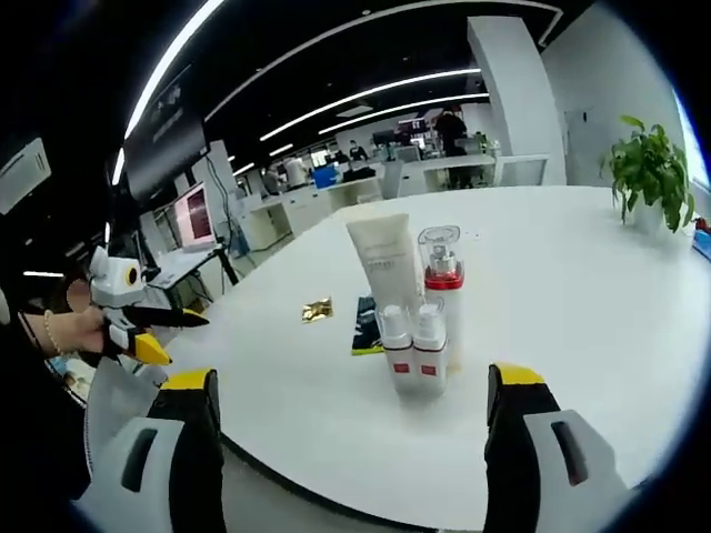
Which sits in front relative to the camera, the upside-down white tube seen at column 383, row 261 or the spot at column 393, row 176?
[1] the upside-down white tube seen at column 383, row 261
[2] the spot at column 393, row 176
1
nearer the camera? the spot at column 189, row 170 or the spot at column 361, row 198
[1] the spot at column 189, row 170
[2] the spot at column 361, row 198
1
How long would a straight line from the upside-down white tube seen at column 383, row 261 to the spot at column 393, row 176 be?
[1] 368.8 centimeters
[2] 215.8 centimeters
[3] 630.3 centimeters
2
Need depth of the spot at column 508, row 404 from the camera.
[1] 18.8 centimeters
[2] 33.1 centimeters
[3] 6.1 centimeters
[4] 10.7 centimeters
3
